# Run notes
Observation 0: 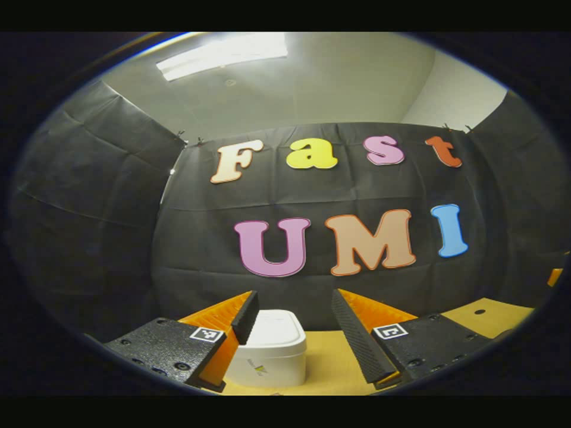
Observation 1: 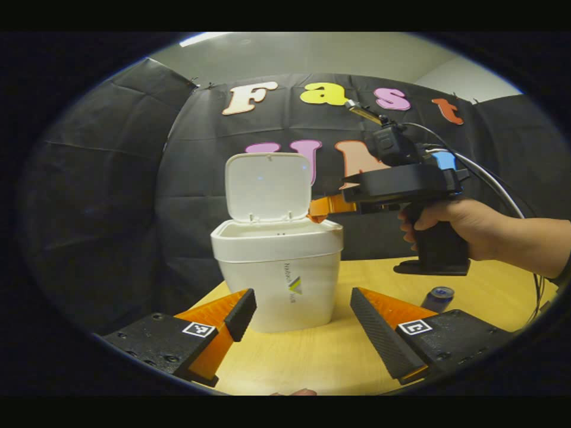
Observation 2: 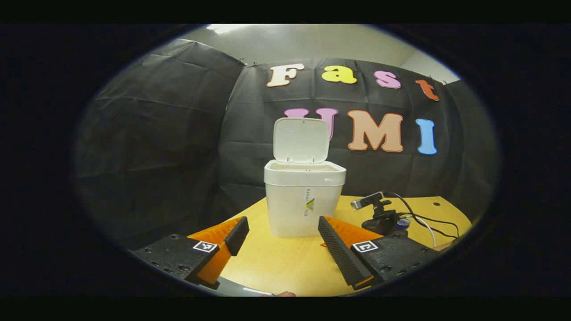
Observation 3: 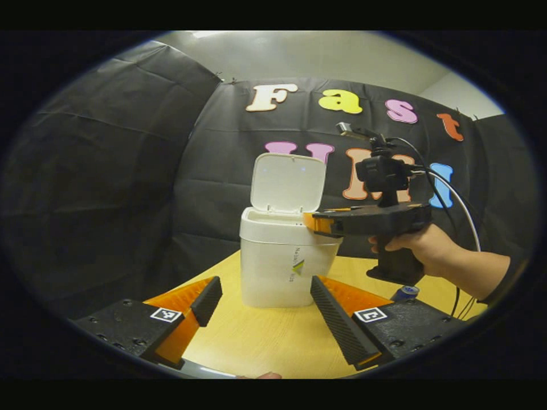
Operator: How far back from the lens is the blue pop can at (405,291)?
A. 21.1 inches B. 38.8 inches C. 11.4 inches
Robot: C. 11.4 inches
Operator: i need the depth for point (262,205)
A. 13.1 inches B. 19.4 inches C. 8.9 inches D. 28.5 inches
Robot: B. 19.4 inches
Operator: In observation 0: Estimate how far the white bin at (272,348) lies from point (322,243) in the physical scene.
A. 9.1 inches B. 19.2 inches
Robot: B. 19.2 inches
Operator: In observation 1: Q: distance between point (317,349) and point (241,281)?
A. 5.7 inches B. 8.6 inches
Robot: B. 8.6 inches
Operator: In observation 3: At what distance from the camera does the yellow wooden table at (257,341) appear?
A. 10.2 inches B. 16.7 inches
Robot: A. 10.2 inches
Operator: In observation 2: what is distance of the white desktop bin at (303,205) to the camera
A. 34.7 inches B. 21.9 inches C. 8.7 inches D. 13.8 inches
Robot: D. 13.8 inches
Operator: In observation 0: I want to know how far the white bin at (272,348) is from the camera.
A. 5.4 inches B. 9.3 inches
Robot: B. 9.3 inches
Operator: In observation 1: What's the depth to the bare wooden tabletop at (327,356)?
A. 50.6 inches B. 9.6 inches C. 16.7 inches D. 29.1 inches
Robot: B. 9.6 inches
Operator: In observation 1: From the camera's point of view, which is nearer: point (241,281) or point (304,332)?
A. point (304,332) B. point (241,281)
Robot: B. point (241,281)
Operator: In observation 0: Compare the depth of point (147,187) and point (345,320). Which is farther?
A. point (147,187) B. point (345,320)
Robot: A. point (147,187)
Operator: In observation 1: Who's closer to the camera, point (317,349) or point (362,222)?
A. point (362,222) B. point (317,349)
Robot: B. point (317,349)
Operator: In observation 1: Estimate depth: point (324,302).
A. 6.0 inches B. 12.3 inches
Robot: B. 12.3 inches
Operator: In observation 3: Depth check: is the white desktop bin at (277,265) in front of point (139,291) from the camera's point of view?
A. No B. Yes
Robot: B. Yes
